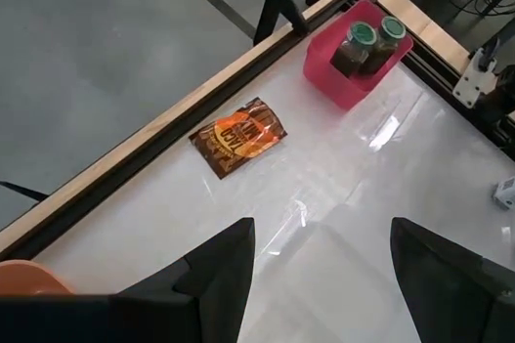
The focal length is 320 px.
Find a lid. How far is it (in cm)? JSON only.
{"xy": [361, 34], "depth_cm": 47.4}
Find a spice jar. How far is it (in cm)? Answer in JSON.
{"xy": [350, 55], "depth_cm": 49.5}
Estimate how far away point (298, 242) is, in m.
0.443
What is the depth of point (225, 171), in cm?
44.2
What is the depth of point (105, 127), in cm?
125.8
